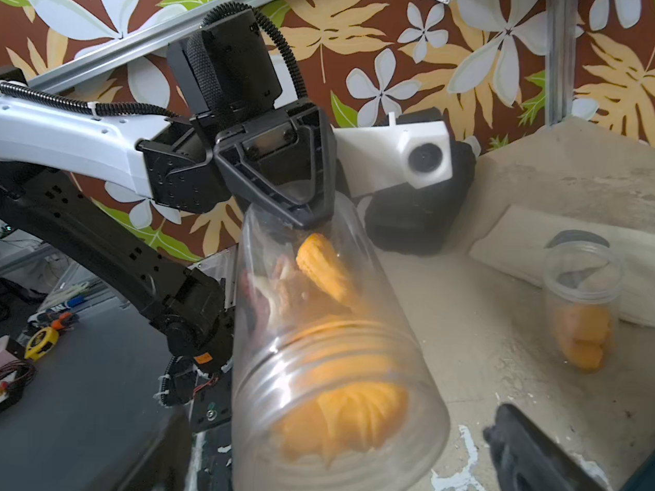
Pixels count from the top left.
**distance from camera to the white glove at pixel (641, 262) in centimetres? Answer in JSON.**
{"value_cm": 41.1}

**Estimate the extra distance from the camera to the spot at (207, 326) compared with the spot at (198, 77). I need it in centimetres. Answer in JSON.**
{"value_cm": 24.0}

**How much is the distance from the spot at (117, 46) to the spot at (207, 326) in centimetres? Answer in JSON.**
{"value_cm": 43.9}

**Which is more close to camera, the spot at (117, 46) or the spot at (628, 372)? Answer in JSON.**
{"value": "spot at (628, 372)"}

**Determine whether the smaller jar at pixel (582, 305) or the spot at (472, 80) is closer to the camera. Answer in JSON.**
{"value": "smaller jar at pixel (582, 305)"}

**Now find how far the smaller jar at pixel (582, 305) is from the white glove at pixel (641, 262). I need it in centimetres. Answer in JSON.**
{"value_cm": 18.1}

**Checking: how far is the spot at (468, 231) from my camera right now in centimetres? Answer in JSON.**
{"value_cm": 57.1}

